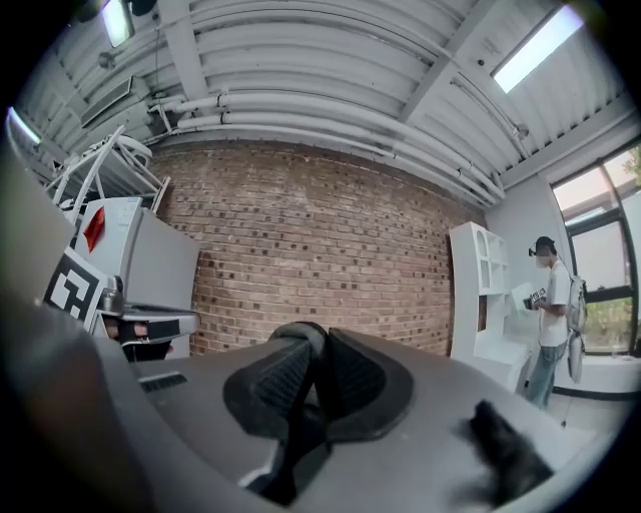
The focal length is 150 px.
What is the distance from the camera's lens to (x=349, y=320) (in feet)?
3.258

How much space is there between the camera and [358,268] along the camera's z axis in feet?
3.525

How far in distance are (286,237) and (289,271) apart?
228 mm

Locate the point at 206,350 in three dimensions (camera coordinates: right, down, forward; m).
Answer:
(-0.781, 0.621, 0.767)

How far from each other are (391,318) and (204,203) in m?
1.663

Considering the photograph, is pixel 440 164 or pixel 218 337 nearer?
pixel 218 337

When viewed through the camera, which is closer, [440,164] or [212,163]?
[212,163]

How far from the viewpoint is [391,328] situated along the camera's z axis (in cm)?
103.9

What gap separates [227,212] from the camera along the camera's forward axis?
96.7 centimetres

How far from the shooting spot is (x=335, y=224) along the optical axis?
1.104 metres

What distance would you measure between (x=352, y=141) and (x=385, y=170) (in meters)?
0.452

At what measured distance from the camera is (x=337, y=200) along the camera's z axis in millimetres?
1149

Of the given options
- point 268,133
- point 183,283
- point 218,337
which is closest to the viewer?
point 183,283

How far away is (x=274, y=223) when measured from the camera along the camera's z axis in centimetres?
101.9

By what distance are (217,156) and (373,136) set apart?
1.353 meters

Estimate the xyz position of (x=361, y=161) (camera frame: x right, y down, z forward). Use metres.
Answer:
(0.357, -0.916, 1.294)

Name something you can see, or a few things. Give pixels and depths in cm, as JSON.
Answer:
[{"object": "backpack", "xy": [317, 341], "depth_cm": 9.8}]

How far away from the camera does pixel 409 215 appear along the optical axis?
4.170 feet
